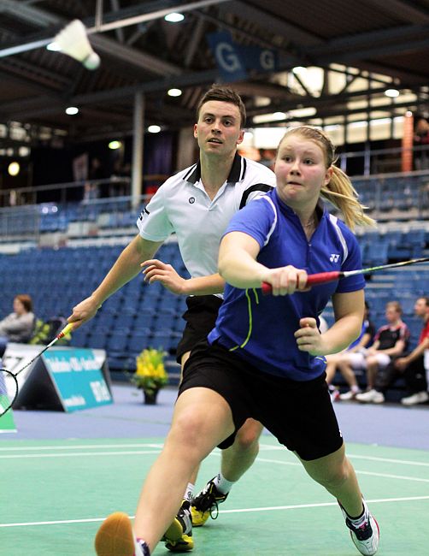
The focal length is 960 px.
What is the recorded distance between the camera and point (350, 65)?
24.8m

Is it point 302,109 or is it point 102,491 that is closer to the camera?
point 102,491

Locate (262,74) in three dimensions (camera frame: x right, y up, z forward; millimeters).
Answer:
(1193, 5014, 23719)

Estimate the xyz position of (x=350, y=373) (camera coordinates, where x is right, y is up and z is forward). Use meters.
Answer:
(2.07, -1.45, 14.60)

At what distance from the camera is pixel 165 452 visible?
3322 millimetres

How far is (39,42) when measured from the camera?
2361 cm

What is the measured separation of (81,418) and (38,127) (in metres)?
27.1

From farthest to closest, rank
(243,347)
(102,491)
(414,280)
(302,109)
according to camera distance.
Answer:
(302,109) → (414,280) → (102,491) → (243,347)

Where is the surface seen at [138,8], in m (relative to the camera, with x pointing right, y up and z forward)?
(-1.72, 6.13, 21.83)

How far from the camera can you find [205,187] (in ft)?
14.8

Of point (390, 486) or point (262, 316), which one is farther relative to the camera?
point (390, 486)

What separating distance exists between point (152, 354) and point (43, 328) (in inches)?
95.8

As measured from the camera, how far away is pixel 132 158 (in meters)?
34.3

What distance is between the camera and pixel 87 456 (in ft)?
25.8

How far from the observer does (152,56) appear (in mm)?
26141

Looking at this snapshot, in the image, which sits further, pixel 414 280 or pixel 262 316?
pixel 414 280

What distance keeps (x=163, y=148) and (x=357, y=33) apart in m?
12.0

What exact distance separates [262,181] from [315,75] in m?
24.7

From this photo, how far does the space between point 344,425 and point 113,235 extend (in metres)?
15.5

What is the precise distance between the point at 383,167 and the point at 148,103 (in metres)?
9.38

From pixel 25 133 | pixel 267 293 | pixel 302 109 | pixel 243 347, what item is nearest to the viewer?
pixel 267 293

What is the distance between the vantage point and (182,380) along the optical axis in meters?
3.94

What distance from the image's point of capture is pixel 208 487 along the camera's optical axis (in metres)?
4.89
